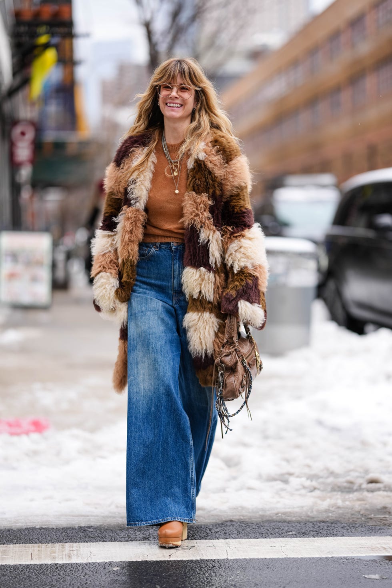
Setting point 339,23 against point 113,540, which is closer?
point 113,540

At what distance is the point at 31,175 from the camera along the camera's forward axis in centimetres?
2900

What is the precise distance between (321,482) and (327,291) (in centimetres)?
681

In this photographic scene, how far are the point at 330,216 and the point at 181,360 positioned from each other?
14.6 meters

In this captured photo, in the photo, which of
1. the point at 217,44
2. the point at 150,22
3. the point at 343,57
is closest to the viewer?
the point at 150,22

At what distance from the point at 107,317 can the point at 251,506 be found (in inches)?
47.8

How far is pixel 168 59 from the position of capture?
3609 millimetres

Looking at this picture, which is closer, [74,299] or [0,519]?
[0,519]

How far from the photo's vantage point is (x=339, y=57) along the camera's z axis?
51.0 m

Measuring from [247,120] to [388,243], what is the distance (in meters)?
68.2

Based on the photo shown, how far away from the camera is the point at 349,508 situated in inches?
155

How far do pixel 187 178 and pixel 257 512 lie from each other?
5.45 ft

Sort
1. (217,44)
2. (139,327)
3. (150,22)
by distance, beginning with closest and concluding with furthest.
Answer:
1. (139,327)
2. (150,22)
3. (217,44)

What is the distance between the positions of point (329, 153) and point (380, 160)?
343 inches

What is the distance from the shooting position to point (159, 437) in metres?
3.37

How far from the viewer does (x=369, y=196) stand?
9781 mm

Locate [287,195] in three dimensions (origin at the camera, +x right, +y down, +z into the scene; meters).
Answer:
(2.10, -2.25, 18.06)

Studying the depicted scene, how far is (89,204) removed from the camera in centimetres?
1223

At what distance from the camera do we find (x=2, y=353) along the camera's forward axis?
28.6 ft

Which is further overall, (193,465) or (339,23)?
(339,23)

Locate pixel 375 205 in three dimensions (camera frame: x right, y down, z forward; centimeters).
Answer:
(218, -109, 962)

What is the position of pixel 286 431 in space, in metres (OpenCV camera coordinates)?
(0.60, 0.92, 5.28)

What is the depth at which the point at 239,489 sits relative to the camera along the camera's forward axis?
4.20m
